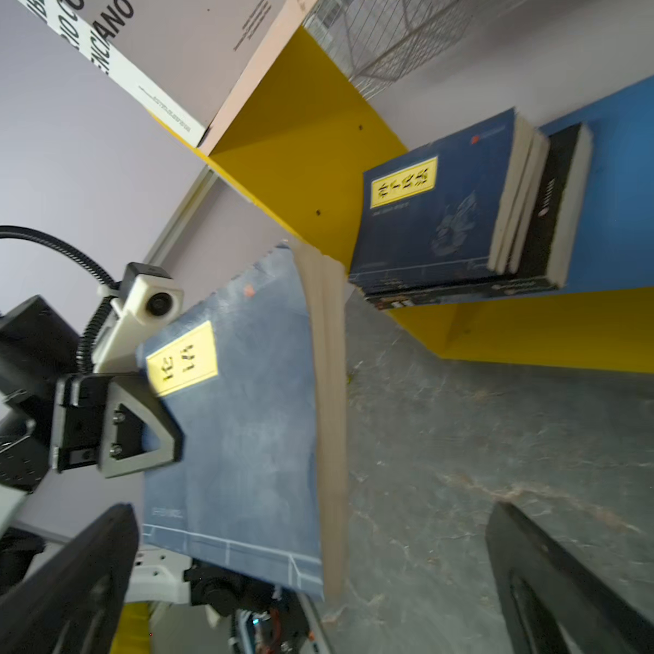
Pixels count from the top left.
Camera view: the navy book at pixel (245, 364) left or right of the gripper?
Left!
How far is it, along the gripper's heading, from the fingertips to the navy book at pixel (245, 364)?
That'd be 0.10 meters.
